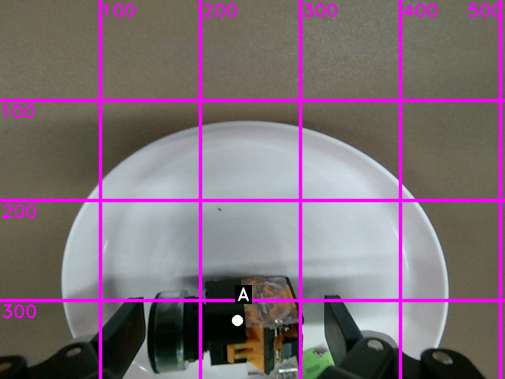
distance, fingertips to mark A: 1.2 in
